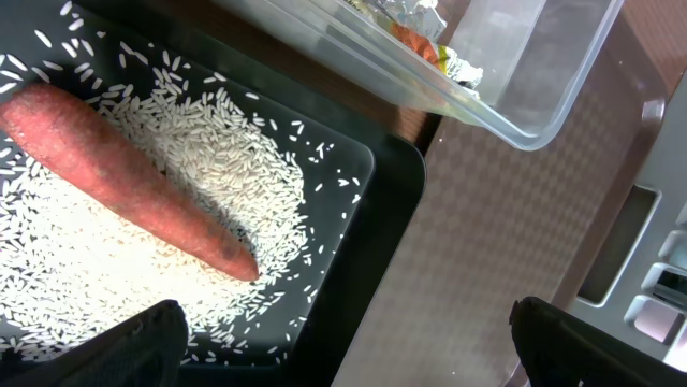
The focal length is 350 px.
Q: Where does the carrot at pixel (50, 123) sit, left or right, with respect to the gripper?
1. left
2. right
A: 1
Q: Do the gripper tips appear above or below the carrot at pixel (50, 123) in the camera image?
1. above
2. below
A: 2
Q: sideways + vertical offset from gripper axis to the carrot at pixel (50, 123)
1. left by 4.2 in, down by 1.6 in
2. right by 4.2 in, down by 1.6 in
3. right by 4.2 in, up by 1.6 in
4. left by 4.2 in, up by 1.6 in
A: 4
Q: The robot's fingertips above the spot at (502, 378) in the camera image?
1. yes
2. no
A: 1
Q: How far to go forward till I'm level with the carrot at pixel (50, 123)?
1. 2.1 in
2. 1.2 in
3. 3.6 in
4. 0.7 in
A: 1
